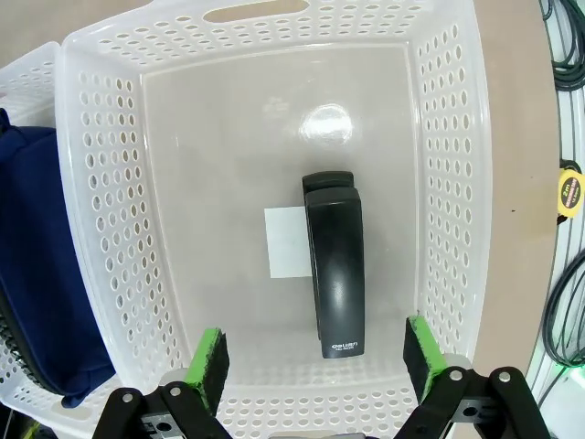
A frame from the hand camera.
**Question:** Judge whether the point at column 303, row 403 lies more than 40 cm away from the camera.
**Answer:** no

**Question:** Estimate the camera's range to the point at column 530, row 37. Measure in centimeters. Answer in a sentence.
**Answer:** Seen from the camera, the point at column 530, row 37 lies at a depth of 18.7 cm.

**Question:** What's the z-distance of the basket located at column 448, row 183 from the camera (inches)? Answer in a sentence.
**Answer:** The basket located at column 448, row 183 appears at a camera distance of 7.2 in.

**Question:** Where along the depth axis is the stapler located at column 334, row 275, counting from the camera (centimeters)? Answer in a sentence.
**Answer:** In camera coordinates, the stapler located at column 334, row 275 has a depth of 18.4 cm.

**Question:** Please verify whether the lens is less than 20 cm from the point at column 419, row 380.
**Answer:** yes

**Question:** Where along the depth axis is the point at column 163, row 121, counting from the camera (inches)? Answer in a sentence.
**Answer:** From the lens, the point at column 163, row 121 is about 8.4 in away.

